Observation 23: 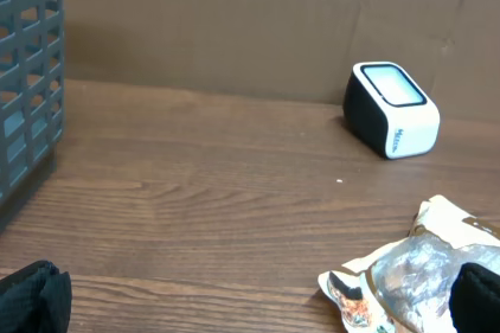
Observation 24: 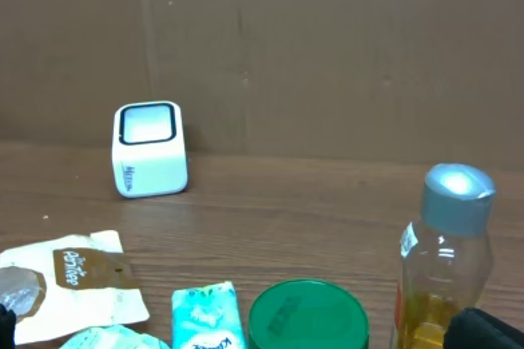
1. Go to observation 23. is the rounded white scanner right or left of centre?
right
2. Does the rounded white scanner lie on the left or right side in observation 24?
left
